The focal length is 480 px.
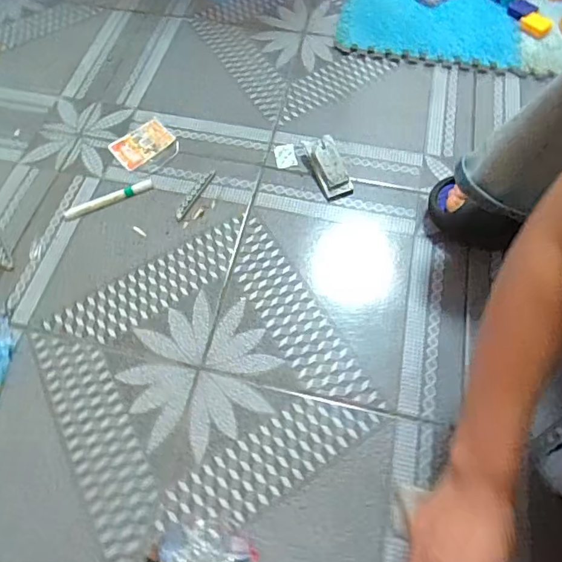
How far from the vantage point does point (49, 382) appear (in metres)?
0.597

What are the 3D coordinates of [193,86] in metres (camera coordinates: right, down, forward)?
(-0.147, -0.329, 0.773)

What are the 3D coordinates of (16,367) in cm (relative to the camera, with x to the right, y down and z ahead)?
(-31.6, 9.8, 60.3)

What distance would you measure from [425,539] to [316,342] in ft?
0.758

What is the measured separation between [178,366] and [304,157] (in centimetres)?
34.5

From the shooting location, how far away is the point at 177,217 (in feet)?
2.231

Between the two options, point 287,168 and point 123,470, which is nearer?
point 123,470

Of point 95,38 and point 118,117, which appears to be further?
point 95,38

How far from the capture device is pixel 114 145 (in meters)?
0.729

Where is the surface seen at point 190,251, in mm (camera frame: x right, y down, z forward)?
(-122, -44, 660)

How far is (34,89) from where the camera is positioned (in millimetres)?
782

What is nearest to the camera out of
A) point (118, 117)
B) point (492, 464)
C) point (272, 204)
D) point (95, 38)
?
point (492, 464)

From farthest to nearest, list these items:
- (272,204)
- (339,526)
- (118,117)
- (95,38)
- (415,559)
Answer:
(95,38), (118,117), (272,204), (339,526), (415,559)

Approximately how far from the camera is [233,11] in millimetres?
852

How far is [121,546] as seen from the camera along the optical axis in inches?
21.03

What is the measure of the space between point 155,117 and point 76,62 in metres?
0.225

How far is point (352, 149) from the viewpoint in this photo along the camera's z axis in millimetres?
714

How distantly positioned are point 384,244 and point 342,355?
161mm

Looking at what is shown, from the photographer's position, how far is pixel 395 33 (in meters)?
0.795

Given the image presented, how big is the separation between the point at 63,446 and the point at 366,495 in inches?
13.06

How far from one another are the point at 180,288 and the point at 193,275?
0.024 metres

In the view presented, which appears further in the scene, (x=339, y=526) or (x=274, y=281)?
(x=274, y=281)

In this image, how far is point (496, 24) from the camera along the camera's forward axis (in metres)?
0.779
